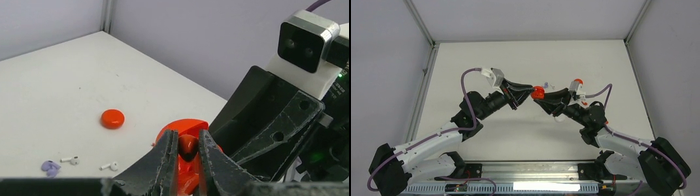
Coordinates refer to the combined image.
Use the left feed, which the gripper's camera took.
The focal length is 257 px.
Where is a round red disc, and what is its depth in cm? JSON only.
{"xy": [112, 118], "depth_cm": 54.5}
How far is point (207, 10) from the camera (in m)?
0.721
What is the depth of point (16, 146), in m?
0.447
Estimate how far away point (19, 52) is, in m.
0.653
